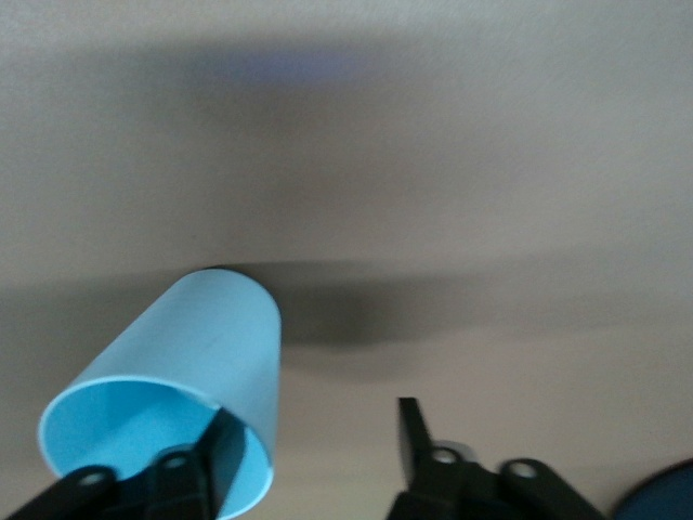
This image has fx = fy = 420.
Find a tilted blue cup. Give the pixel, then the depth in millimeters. 188,363, 131 mm
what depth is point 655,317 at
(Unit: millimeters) 205 mm
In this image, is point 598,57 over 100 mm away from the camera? yes
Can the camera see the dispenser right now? no
